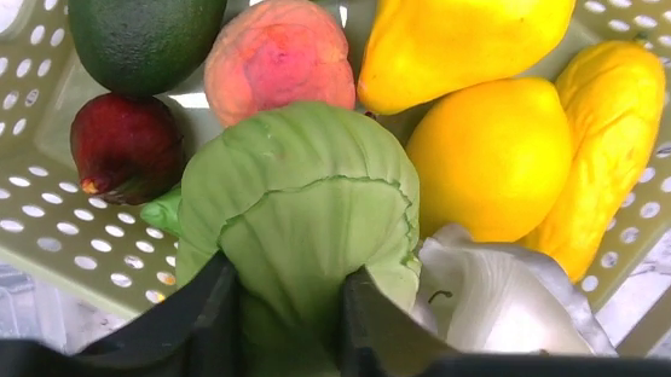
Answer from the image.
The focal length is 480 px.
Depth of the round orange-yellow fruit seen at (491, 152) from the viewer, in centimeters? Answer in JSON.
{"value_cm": 18.2}

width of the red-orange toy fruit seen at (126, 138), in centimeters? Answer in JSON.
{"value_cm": 4.5}

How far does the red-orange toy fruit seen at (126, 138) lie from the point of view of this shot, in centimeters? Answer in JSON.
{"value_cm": 19.1}

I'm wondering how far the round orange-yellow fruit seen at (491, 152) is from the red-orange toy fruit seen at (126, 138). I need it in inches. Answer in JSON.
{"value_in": 5.7}

